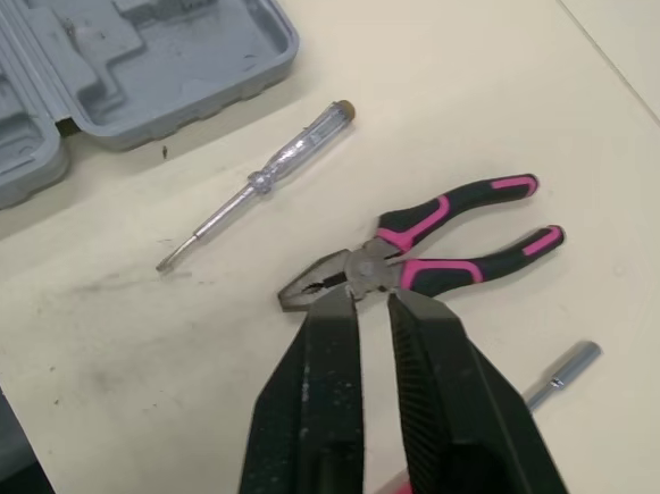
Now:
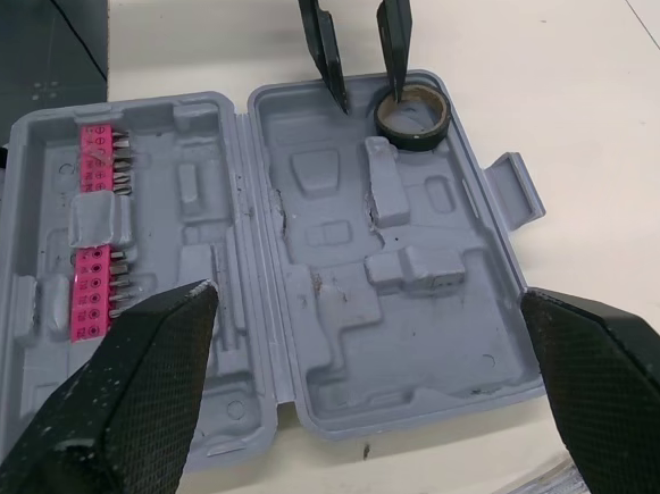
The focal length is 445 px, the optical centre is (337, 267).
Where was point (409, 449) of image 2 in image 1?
[202, 142]
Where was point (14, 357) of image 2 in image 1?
out of view
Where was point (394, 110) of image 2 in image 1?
out of view
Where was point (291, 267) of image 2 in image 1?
[32, 11]
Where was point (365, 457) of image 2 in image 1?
[165, 157]
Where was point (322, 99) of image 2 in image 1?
out of view
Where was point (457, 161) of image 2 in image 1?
out of view
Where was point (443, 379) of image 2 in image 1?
[215, 80]
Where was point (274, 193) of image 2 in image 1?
out of view
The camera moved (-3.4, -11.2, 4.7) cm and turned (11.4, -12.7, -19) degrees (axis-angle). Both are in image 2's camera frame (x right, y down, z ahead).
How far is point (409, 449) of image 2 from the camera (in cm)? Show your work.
Same point in image 1: (202, 142)
Lens distortion: small
With the camera's turn undone = (202, 142) rotated by (-11.4, 12.7, 19) degrees = (336, 216)
Parallax in y = 216 - 449 = -233 px
Pixels from centre = 216 - 267 = -51 px
Depth = (focal length * move down - pixels from centre * move ahead) / parallax = (445 * (-11.2) - (-51) * 4.7) / (-233) = (-4984 - (-239.7)) / (-233) = -4744.3 / (-233) = 20.4 cm
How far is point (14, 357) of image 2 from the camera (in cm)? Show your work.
Same point in image 1: out of view, so can't triangulate
Depth ≈ 19.1 cm
